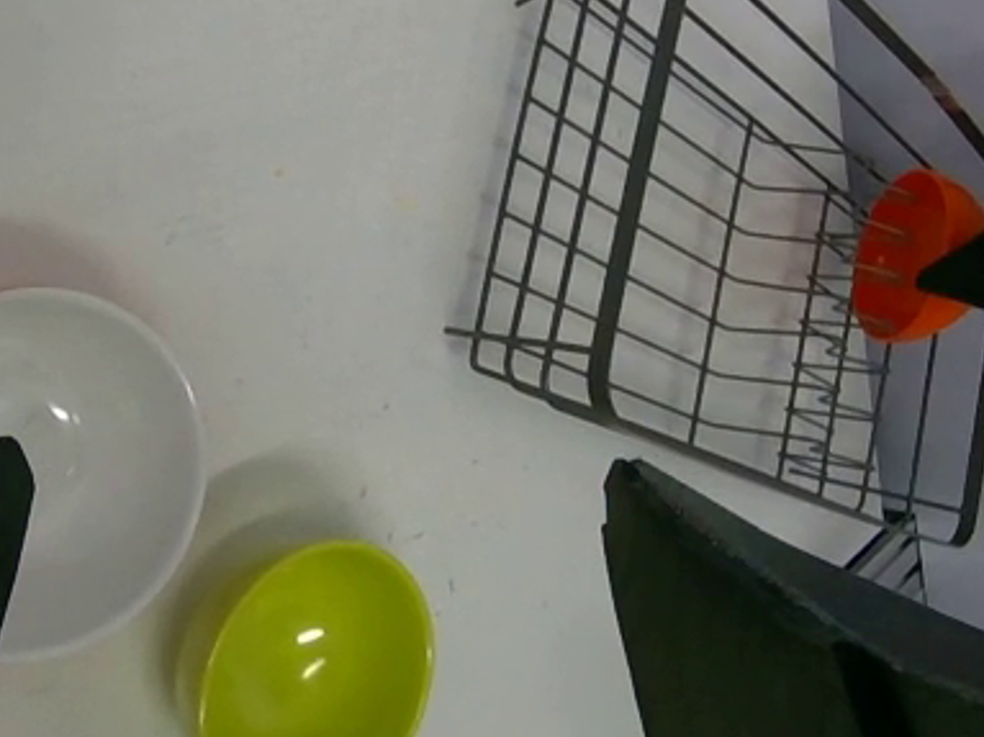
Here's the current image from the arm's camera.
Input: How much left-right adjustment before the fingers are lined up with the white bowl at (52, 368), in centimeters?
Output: About 10.6 cm to the left, I think.
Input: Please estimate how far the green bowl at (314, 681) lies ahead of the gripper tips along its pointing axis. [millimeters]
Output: About 85 mm, forward only.
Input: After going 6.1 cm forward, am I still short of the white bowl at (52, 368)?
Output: yes
